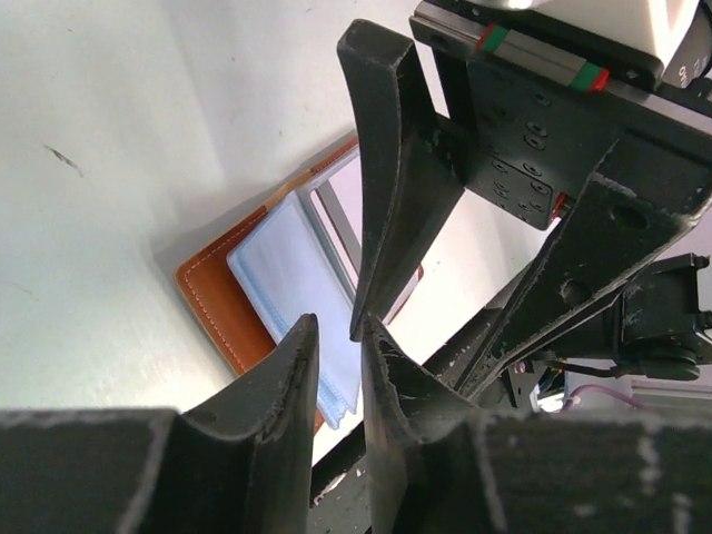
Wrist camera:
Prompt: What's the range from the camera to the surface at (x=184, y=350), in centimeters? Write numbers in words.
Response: Nineteen centimetres

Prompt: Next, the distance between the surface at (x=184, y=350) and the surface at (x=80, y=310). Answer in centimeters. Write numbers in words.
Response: Four centimetres

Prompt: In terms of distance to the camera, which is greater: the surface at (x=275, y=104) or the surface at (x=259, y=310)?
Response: The surface at (x=275, y=104)

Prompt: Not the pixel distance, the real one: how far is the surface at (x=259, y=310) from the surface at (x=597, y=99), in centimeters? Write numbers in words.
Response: Fourteen centimetres

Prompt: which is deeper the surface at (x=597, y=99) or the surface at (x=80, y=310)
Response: The surface at (x=80, y=310)

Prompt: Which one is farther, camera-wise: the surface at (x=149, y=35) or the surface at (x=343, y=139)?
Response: The surface at (x=343, y=139)

